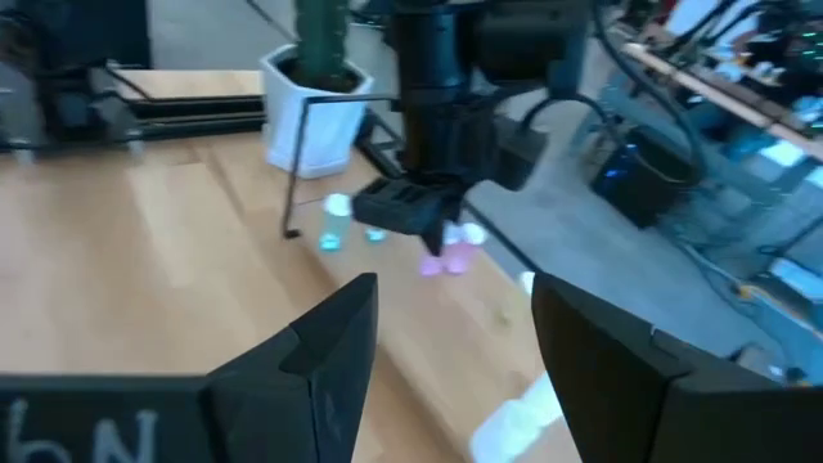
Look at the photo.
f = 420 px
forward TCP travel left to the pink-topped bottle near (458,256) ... 0.33 meters
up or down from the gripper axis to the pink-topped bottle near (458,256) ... down
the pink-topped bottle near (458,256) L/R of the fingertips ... right
